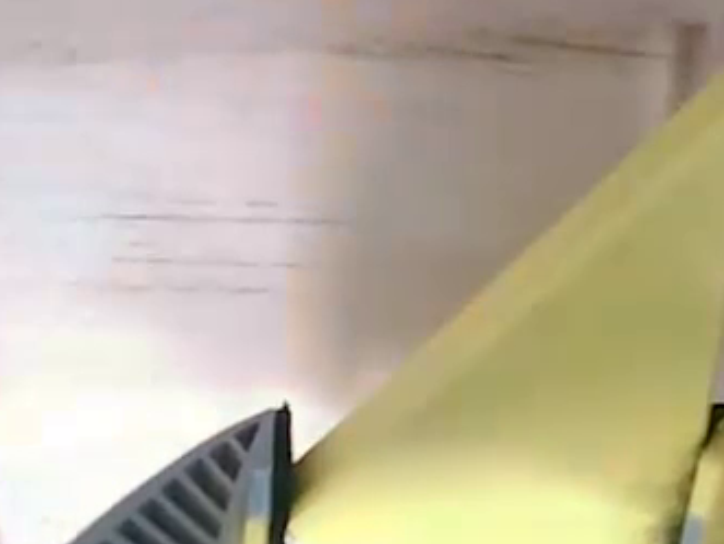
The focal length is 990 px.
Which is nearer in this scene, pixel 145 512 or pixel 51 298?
pixel 145 512

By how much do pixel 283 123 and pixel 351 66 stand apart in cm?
1.2

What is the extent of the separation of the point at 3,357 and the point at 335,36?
0.070 m

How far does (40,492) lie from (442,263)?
75mm

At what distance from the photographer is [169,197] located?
0.448 ft

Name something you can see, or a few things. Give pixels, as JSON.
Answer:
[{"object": "yellow triangle", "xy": [565, 433]}]

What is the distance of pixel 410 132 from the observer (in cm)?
13.0

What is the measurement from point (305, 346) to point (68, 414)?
0.039 meters

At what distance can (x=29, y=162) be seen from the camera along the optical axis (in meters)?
0.136

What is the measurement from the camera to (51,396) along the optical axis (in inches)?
5.93

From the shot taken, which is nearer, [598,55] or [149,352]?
[598,55]

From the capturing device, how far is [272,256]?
0.138 metres

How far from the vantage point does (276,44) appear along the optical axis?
0.126 meters

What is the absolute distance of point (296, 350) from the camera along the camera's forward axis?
0.144 meters

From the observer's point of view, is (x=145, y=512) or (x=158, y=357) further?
(x=158, y=357)

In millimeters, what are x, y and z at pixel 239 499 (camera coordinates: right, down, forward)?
(-14, 25, 109)

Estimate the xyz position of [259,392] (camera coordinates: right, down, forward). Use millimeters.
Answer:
(-15, 18, 147)

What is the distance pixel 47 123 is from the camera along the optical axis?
0.134m
